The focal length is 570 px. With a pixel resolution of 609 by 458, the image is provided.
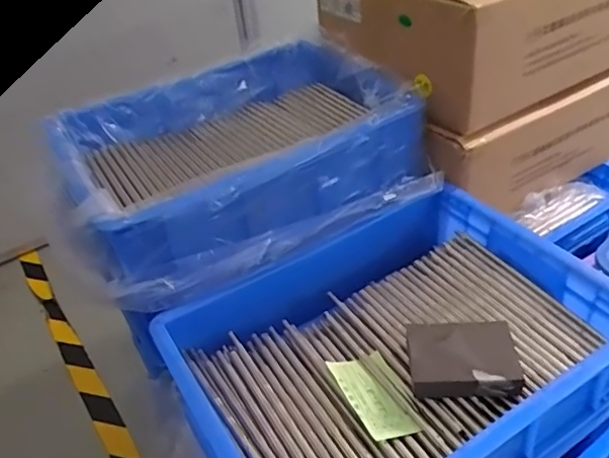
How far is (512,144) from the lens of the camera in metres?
0.73

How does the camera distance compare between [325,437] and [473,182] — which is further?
[473,182]

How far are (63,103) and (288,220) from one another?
38.0 centimetres

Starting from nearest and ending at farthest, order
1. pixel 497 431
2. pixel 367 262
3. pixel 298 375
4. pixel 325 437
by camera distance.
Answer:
pixel 497 431 → pixel 325 437 → pixel 298 375 → pixel 367 262

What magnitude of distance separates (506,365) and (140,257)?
365 millimetres

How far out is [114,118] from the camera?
73.5 cm

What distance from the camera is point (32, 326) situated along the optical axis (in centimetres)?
115.6

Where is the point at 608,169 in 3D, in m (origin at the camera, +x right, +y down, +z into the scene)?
(0.492, -0.096, 0.927)

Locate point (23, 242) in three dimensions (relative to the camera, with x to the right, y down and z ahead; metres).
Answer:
(-0.631, 0.031, 1.287)

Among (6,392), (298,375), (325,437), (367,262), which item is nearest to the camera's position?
(325,437)

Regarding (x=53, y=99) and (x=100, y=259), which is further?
(x=53, y=99)

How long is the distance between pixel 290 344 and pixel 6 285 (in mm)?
871

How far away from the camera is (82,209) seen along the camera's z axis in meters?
0.56

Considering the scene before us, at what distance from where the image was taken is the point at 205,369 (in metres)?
0.59

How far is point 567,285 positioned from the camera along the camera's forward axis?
60.3 centimetres

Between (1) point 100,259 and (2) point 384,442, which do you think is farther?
(1) point 100,259

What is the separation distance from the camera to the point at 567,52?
0.71 meters

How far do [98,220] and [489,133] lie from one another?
466mm

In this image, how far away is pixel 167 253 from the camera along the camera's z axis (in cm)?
58.1

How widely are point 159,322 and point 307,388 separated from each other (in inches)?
6.51

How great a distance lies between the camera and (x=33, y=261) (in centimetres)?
134.3

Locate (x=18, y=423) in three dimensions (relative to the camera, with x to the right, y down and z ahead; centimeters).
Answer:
(-56.1, 38.1, 112.6)

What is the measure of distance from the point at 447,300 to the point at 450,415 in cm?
13.9
